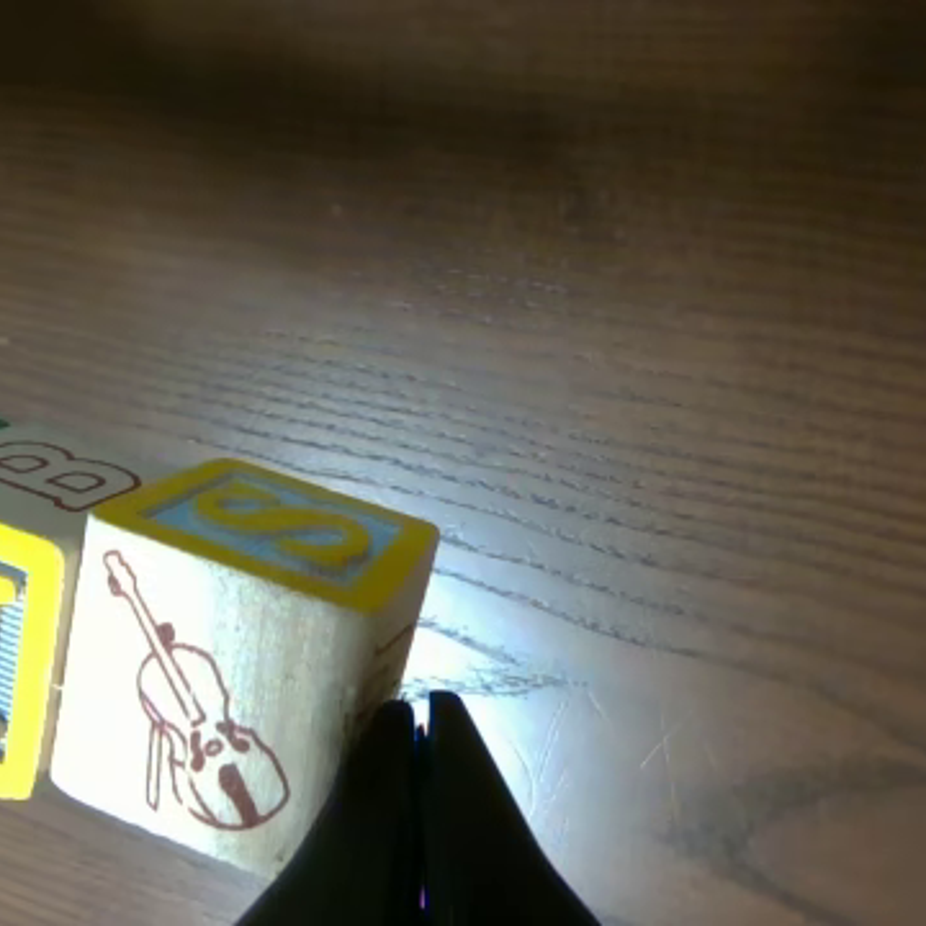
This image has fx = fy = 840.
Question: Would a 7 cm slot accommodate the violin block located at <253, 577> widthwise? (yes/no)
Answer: Yes.

